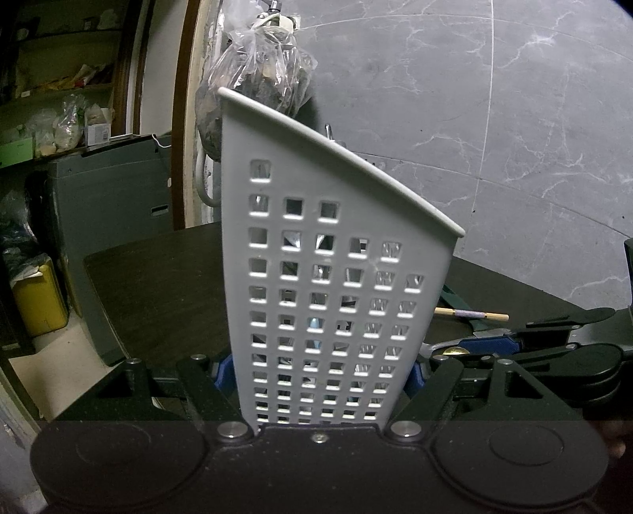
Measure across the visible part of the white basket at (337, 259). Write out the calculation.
Real size ≈ 7.2 cm
Edge pixels: (223, 258), (451, 255)
Apparent size = √((451 − 223)² + (258 − 255)²) = 228 px
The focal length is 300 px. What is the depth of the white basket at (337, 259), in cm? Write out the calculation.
Distance from the camera = focal length × real size / apparent size = 300 × 7.2 / 228 = 9.5 cm
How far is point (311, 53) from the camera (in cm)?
52.5
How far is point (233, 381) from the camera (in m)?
0.117
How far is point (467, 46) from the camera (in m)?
0.338
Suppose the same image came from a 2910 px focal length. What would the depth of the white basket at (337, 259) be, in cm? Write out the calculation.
Distance from the camera = focal length × real size / apparent size = 2910 × 7.2 / 228 = 91.9 cm
